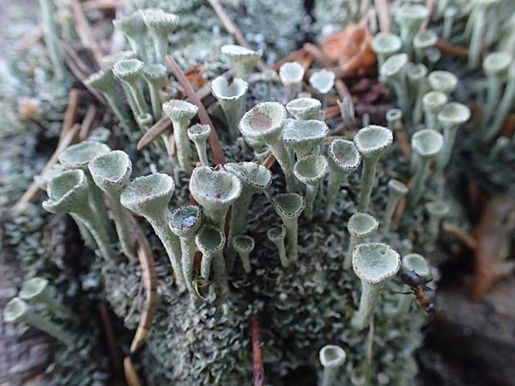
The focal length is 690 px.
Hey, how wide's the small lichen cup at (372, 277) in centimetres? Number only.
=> 0.5
